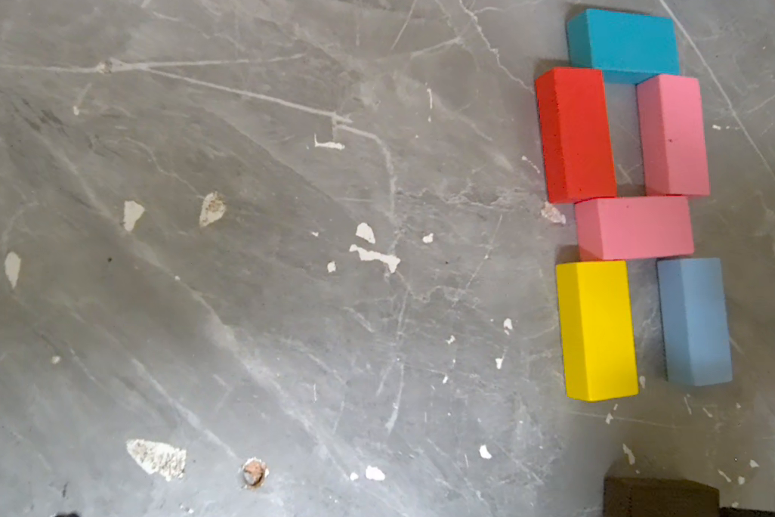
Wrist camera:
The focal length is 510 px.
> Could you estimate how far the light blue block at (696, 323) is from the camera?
10.2 inches
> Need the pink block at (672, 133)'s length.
2.4 inches
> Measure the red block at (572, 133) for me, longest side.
2.4 inches
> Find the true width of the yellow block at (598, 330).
1.4 inches
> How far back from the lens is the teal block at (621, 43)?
10.3 inches
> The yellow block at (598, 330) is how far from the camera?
9.4 inches
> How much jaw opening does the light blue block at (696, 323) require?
1.3 inches
